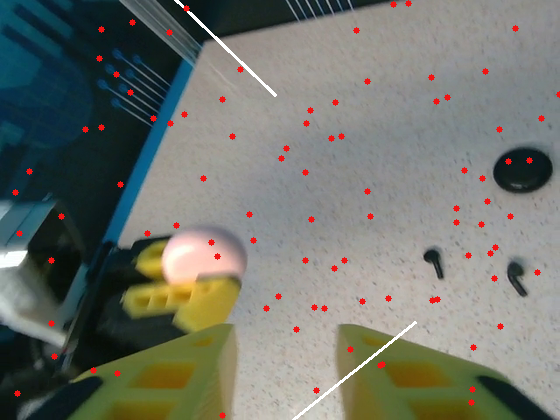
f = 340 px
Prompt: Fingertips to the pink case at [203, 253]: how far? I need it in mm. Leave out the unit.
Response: 111

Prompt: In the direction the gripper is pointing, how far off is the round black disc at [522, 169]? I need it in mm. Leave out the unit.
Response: 252

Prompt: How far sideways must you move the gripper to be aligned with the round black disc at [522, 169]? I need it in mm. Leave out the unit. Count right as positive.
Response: 234

